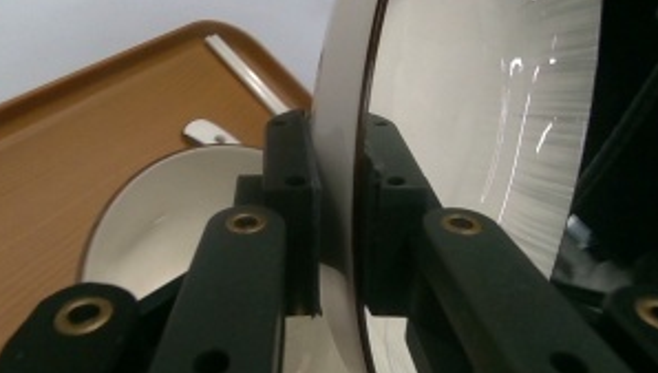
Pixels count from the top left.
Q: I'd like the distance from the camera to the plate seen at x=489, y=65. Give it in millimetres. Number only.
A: 195
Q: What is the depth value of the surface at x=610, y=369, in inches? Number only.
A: 2.1
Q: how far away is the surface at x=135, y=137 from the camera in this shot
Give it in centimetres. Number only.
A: 23.3
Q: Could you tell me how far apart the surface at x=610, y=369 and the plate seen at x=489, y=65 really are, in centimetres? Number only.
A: 16.1
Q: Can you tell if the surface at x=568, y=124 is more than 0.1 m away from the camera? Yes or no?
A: Yes
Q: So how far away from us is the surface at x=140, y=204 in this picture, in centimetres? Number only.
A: 15.4
